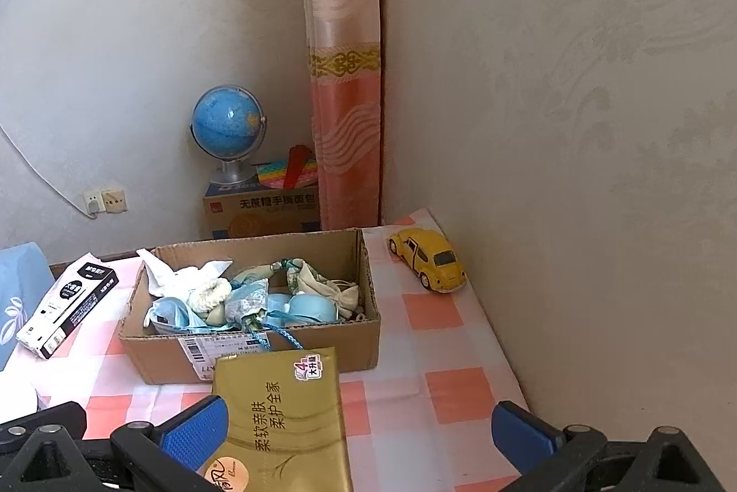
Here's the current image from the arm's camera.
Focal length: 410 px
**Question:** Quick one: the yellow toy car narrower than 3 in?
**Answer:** yes

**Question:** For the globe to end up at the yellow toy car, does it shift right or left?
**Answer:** right

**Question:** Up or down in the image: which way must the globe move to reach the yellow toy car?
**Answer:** down

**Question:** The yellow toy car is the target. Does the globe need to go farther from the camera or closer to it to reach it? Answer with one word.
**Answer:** closer

